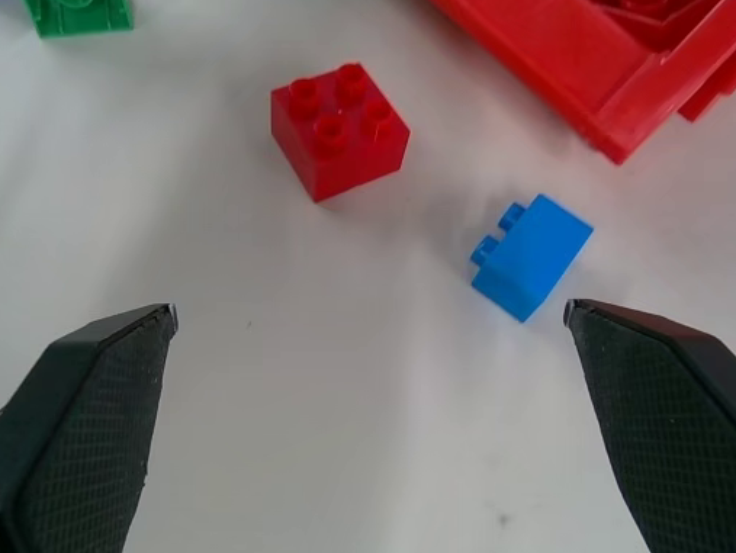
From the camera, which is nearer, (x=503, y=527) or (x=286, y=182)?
(x=503, y=527)

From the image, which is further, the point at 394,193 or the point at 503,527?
the point at 394,193

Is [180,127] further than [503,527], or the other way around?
[180,127]

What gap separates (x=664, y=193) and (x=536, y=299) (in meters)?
0.07

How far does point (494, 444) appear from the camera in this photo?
0.517ft

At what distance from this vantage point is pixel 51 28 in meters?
0.20

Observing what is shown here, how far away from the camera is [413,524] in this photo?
0.15 m

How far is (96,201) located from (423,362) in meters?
0.12

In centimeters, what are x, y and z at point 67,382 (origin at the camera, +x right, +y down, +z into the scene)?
(-3.6, 1.3, 6.8)

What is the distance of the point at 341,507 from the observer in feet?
0.48

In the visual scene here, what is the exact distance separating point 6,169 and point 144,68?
0.06 m

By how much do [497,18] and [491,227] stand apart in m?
0.06

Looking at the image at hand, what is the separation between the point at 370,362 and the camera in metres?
0.17

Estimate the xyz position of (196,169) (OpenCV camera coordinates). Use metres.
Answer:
(-0.057, -0.036, 0.189)

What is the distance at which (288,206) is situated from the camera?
0.18 m

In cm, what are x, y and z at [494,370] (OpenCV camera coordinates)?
(3.6, 2.7, 16.7)

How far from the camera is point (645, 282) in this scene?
18.2 centimetres

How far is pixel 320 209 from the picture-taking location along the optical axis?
0.19 meters

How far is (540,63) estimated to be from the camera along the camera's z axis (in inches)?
6.67

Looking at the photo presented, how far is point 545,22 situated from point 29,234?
6.65 inches

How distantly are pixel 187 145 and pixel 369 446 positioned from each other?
116mm
